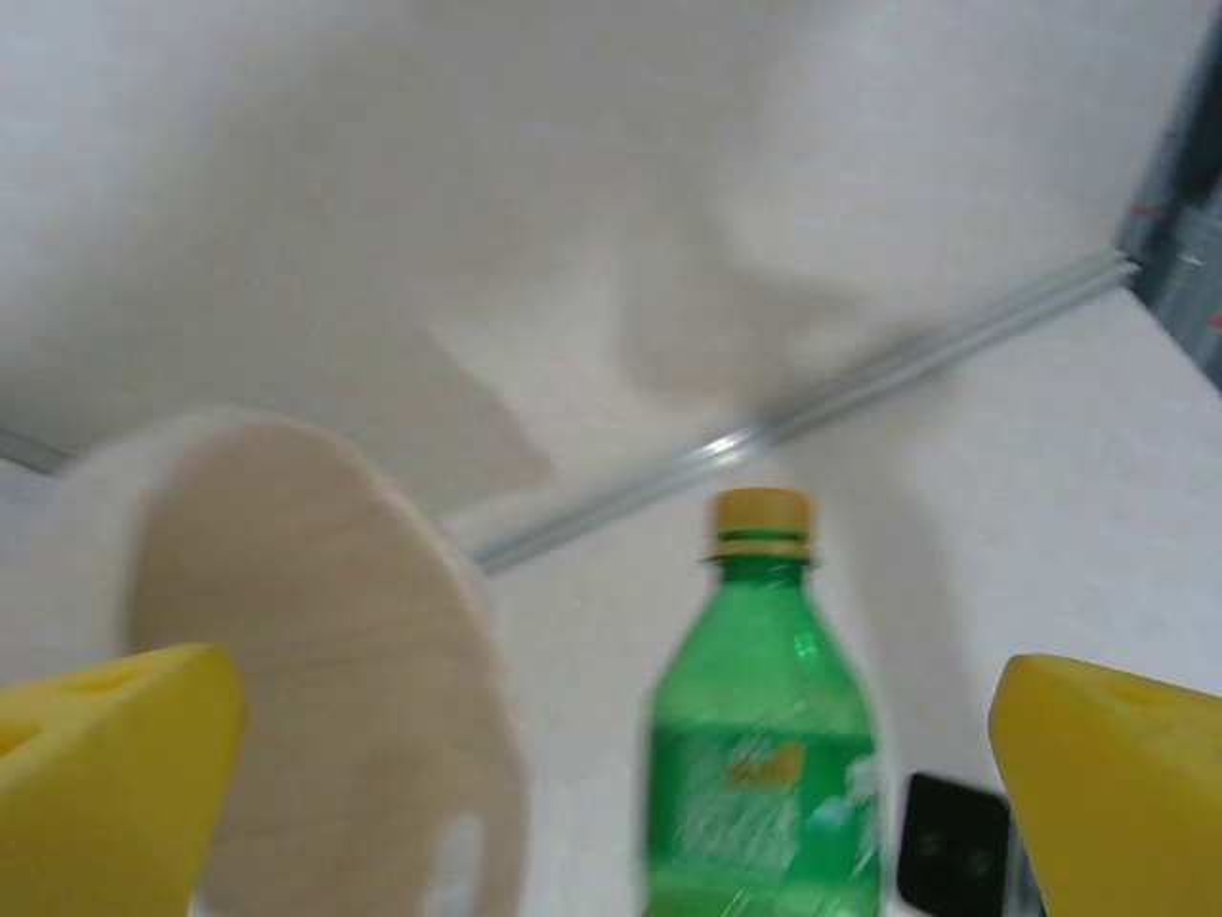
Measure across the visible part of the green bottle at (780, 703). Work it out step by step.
Physical span ≈ 5.3 cm
Edge pixels: (652, 703), (867, 703)
Apparent span = 867 − 652 = 215 px
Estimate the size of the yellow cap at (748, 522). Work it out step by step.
Physical span ≈ 2.7 cm
Edge pixels: (712, 521), (810, 524)
Apparent span = √((810 − 712)² + (524 − 521)²) = 98 px
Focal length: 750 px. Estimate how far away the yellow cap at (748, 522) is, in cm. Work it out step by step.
Depth = focal length × physical span / apparent span = 750 × 2.7 / 98 = 20.7 cm
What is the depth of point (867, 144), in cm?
56.5
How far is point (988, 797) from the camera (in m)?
0.223
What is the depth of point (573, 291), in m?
0.615
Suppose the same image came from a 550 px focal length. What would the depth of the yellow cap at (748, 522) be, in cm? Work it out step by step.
Depth = focal length × physical span / apparent span = 550 × 2.7 / 98 = 15.2 cm
